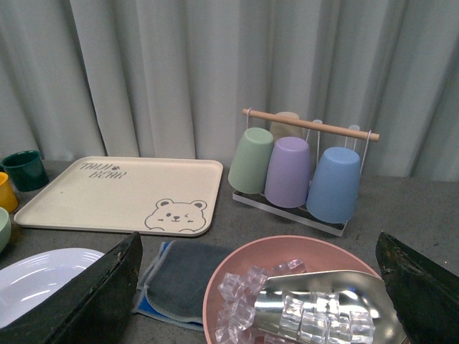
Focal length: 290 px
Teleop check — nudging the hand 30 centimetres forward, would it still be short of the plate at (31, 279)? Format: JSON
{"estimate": false}

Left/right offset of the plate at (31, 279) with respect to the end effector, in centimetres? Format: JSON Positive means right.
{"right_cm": -29.4}

